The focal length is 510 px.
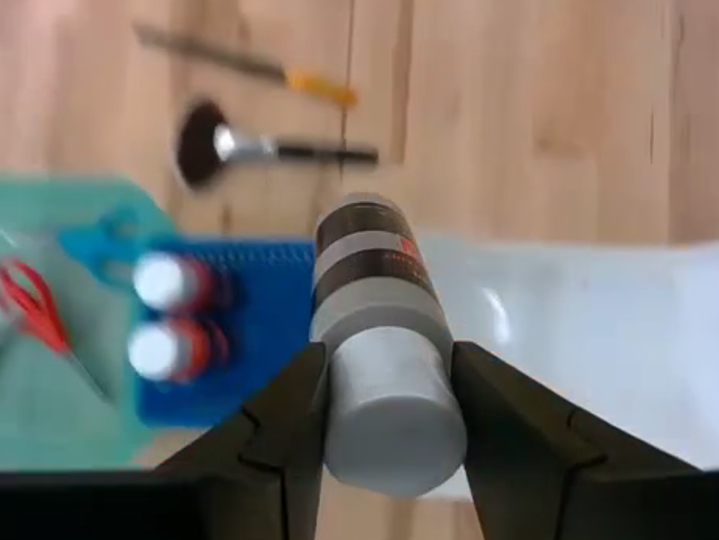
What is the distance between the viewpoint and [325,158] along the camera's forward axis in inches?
14.20

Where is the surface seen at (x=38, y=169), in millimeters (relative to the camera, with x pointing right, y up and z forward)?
(-248, 78, 381)

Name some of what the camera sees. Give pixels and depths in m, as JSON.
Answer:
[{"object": "thick brush handle", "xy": [329, 153], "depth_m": 0.360}]

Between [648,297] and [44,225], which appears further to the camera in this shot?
[44,225]

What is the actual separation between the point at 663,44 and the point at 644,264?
0.508 feet

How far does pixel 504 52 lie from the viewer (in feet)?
1.189

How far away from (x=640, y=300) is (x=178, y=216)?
32.6 centimetres

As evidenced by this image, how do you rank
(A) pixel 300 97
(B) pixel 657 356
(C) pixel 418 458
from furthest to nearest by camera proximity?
(A) pixel 300 97, (B) pixel 657 356, (C) pixel 418 458

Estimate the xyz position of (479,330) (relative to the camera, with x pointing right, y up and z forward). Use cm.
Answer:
(8.1, -4.1, 34.3)

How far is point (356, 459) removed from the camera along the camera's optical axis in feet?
0.298

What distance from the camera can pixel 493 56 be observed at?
36.3 centimetres

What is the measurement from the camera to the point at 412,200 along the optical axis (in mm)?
357

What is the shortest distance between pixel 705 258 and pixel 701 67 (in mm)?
149

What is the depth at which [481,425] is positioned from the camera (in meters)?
0.086

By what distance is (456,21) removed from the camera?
1.204 ft

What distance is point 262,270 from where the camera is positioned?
355mm

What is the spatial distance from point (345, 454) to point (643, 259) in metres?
0.317

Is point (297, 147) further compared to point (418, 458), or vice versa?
point (297, 147)
